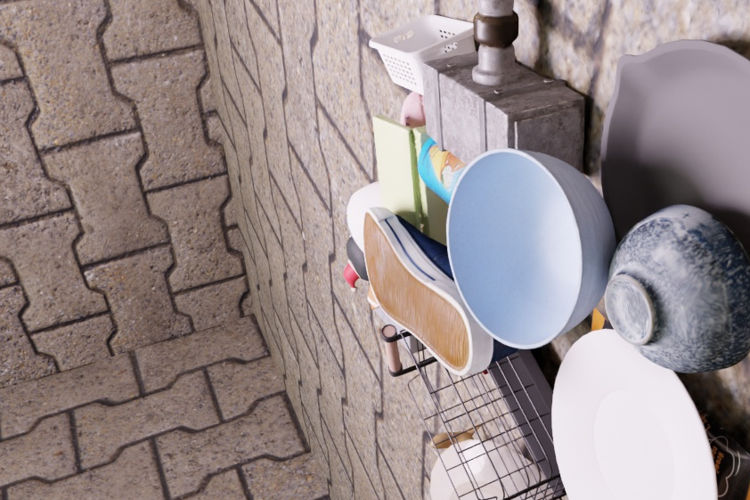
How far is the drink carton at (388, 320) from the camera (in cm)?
118.4
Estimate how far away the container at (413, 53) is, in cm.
85.2
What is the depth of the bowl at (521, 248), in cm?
62.2
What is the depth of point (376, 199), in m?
1.024
